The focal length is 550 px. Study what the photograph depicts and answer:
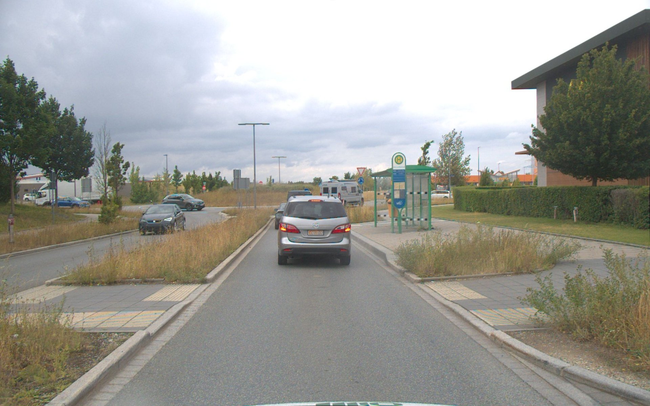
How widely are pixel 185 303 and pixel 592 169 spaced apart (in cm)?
1893

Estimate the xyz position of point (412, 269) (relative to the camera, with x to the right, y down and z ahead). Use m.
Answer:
(1.67, 1.34, 11.04)

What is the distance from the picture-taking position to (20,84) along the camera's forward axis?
111 ft

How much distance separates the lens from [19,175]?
1380 inches

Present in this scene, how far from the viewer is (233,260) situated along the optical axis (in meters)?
13.3

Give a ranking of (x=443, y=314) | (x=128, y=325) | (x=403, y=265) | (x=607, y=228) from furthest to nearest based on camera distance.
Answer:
(x=607, y=228) → (x=403, y=265) → (x=443, y=314) → (x=128, y=325)

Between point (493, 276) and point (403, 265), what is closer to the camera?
point (493, 276)

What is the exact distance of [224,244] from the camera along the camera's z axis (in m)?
16.1

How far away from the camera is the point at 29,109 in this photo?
3414 centimetres

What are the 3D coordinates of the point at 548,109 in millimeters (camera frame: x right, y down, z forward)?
(8739, -3456, 21930)

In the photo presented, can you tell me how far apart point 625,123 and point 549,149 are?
3.04 meters

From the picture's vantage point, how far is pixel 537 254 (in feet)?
36.2

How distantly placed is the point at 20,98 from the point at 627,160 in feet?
110

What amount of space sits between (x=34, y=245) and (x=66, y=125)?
24.2 meters

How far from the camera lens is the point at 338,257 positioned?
12752mm

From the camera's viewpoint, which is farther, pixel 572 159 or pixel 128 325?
pixel 572 159

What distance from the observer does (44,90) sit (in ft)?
113

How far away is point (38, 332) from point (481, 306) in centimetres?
540

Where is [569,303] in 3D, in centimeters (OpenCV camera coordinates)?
(262, 109, 598)

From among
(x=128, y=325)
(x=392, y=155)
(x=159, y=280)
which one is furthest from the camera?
(x=392, y=155)

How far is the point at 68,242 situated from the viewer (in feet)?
71.5

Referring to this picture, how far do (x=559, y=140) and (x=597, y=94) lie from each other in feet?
7.23

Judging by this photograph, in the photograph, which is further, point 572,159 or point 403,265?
point 572,159
